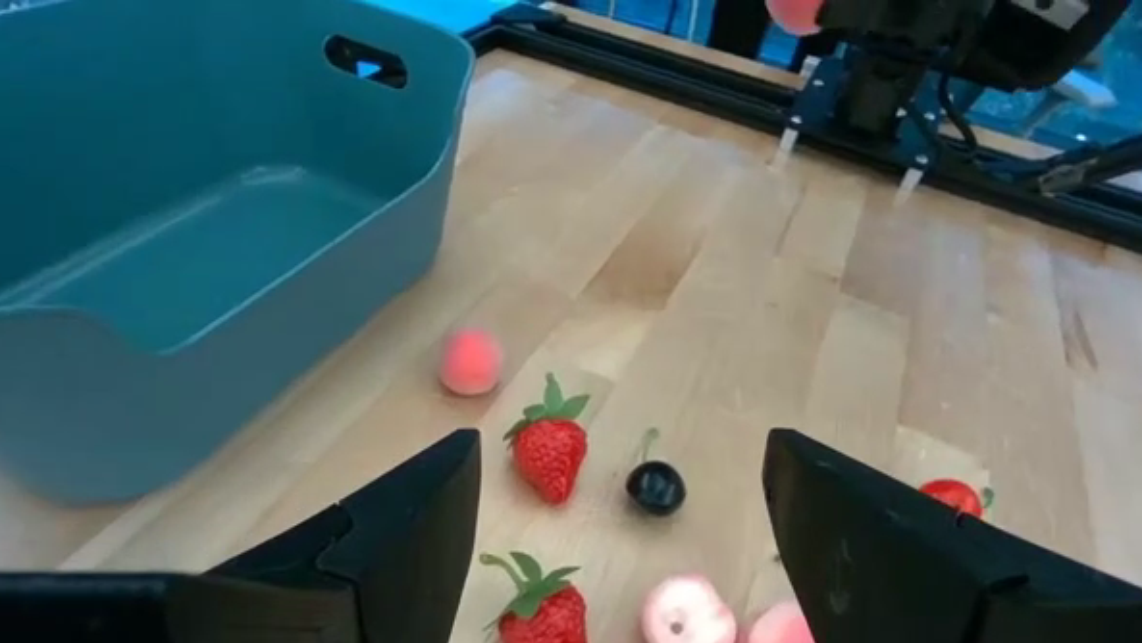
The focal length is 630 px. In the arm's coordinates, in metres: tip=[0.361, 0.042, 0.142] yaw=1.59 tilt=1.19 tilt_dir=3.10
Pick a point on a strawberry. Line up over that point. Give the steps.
Strawberry: at (542, 622)
Where the gripper would land: below the image
Gap right in the image ≈ 0.004 m
Gap up in the image ≈ 0.026 m
Image right, in the arm's axes = (cos(yaw), sin(yaw)) = (cos(1.59), sin(1.59)) = (-0.019, 1.000)
Image up, in the arm's axes = (-sin(yaw), cos(yaw)) = (-1.000, -0.019)
Move = gap right · image right + gap up · image up = 0.004 · (-0.019, 1.000) + 0.026 · (-1.000, -0.019) = (-0.026, 0.004) m
Target = tip + move = (0.361, 0.042) + (-0.026, 0.004) = (0.335, 0.046) m
Distance to move = √((-0.026)² + 0.004²) = 0.026 m
Lined up before moving (within 0.02 m)? 0.026 ≥ 0.02, so no
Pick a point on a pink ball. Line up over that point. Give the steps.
Pink ball: at (468, 374)
Where the gripper would land: below the image
Gap right in the image ≈ -0.032 m
Gap up in the image ≈ 0.148 m
Image right, in the arm's axes = (cos(yaw), sin(yaw)) = (cos(1.59), sin(1.59)) = (-0.019, 1.000)
Image up, in the arm's axes = (-sin(yaw), cos(yaw)) = (-1.000, -0.019)
Move = gap right · image right + gap up · image up = -0.032 · (-0.019, 1.000) + 0.148 · (-1.000, -0.019) = (-0.147, -0.035) m
Target = tip + move = (0.361, 0.042) + (-0.147, -0.035) = (0.214, 0.007) m
Distance to move = √((-0.147)² + (-0.035)²) = 0.151 m
Lined up before moving (within 0.02 m)? 0.151 ≥ 0.02, so no
